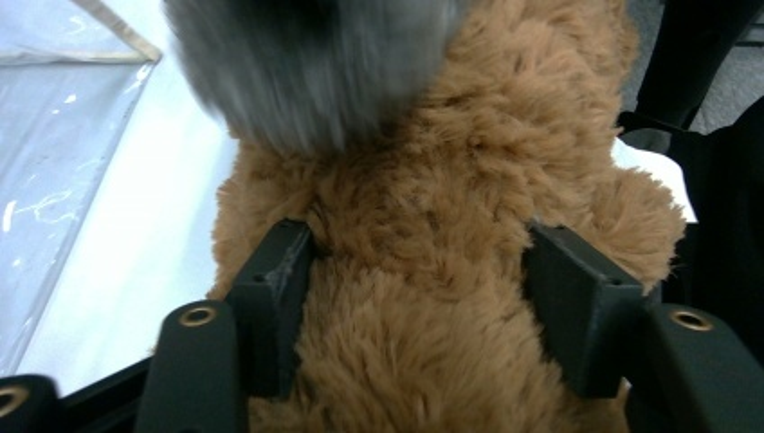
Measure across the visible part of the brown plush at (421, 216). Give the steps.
Actual size ≈ 12.9 cm
Endpoints: (218, 216), (680, 216)
Size in the image = 680 - 218 = 462 px
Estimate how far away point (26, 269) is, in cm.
22.0
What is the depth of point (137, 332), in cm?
19.8
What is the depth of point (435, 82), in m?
0.093
